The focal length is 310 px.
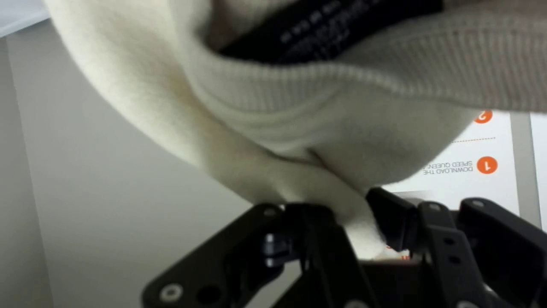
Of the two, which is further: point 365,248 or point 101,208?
point 101,208

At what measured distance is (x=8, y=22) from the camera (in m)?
0.842

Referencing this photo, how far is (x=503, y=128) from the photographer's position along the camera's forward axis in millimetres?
578

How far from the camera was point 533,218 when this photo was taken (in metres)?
0.573

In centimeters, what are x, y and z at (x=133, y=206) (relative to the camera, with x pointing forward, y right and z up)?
(89.8, -40.7, -14.9)

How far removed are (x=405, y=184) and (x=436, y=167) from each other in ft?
0.217

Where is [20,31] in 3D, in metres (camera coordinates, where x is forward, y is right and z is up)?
(0.974, -0.792, 0.384)

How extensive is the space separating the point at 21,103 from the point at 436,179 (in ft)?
3.990

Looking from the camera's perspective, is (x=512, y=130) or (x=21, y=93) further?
(x=21, y=93)

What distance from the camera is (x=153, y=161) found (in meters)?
0.860

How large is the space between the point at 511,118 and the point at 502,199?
150 millimetres

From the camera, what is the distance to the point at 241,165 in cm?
12.6

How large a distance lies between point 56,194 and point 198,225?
521 mm

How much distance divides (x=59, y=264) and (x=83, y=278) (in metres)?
0.104

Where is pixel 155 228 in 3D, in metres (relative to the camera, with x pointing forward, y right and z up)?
(0.879, -0.338, -0.207)

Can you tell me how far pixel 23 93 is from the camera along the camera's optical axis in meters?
0.997

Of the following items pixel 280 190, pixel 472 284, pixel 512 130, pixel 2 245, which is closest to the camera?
pixel 472 284

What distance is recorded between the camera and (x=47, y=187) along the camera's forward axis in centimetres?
100.3

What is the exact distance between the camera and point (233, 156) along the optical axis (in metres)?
0.126

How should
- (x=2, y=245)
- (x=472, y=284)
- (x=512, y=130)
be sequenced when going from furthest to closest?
(x=2, y=245)
(x=512, y=130)
(x=472, y=284)

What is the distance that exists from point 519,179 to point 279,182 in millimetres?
635

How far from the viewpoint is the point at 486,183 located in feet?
1.952

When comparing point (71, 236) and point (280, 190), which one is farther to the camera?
point (71, 236)
